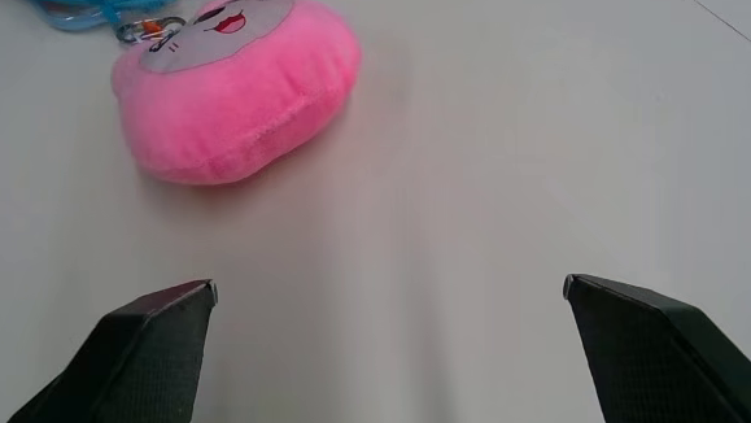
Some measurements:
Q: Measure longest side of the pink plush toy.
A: 9.7 cm
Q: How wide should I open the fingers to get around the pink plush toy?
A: 6.6 cm
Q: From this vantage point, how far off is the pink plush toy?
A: 18.2 cm
